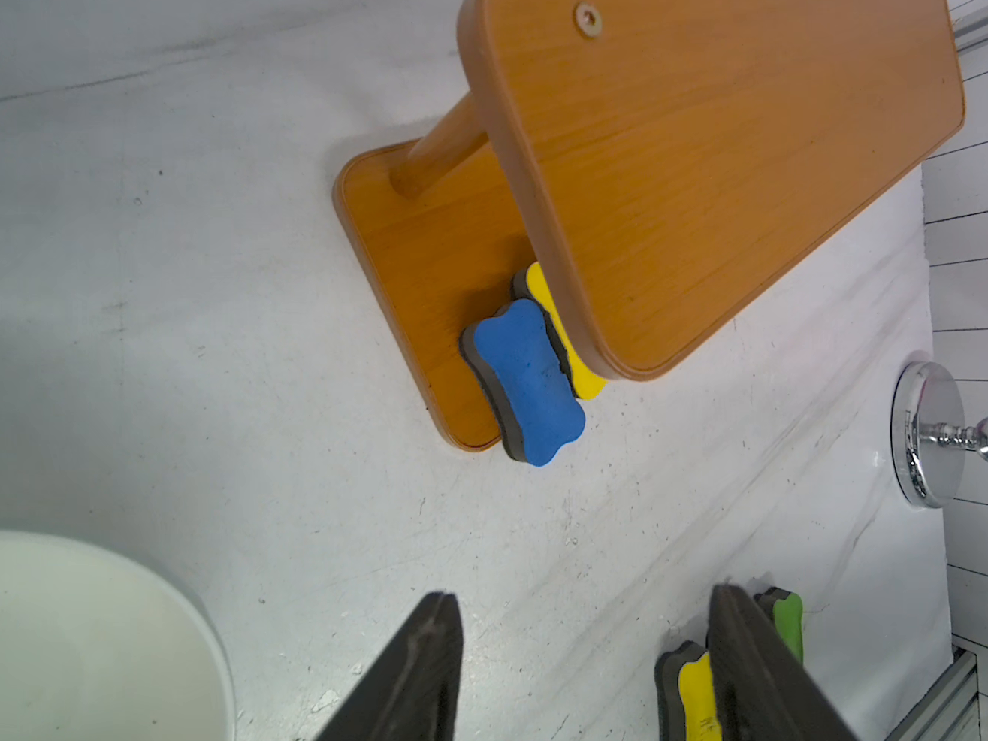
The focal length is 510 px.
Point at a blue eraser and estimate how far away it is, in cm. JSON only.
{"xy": [509, 352], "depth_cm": 23.1}
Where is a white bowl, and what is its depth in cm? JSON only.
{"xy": [13, 649], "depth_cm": 15.5}
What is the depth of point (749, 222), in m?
0.153
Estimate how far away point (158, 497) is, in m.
0.177
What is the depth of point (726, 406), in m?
0.369
